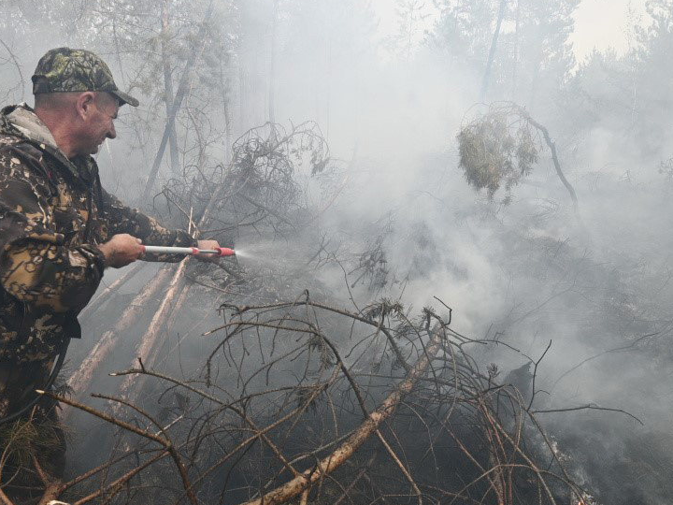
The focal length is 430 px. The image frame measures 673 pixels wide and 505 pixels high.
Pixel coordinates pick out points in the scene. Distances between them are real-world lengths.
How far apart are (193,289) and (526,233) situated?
7.77 m

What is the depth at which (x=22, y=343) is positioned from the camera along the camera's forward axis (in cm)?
219

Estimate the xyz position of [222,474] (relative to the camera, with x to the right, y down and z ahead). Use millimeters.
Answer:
(-1010, 1904, 3839)

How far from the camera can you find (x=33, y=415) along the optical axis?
252 centimetres

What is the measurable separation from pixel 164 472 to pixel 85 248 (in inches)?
104

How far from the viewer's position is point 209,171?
53.0 ft

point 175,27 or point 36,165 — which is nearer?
point 36,165

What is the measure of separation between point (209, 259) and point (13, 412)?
5.06 ft

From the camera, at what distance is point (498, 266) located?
939 centimetres

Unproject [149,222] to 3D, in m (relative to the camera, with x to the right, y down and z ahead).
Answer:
(-1.47, -0.24, 3.20)

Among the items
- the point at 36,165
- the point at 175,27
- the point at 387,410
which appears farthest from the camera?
the point at 175,27

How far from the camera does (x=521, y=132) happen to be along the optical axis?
7850 mm

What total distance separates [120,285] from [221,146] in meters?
19.0

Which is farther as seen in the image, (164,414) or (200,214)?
(200,214)

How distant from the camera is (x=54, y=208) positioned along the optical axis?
2045 mm

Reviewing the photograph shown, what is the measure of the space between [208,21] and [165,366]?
392 inches

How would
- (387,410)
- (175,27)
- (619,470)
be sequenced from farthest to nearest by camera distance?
(175,27) → (619,470) → (387,410)

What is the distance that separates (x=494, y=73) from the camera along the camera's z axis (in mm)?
34594

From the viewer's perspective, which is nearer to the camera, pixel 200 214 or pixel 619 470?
pixel 619 470

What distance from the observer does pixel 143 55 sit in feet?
38.6

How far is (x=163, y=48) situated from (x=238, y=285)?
8406 mm

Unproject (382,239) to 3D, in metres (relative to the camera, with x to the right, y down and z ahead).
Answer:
(0.89, -0.31, 9.24)

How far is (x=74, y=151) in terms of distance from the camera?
7.77 feet
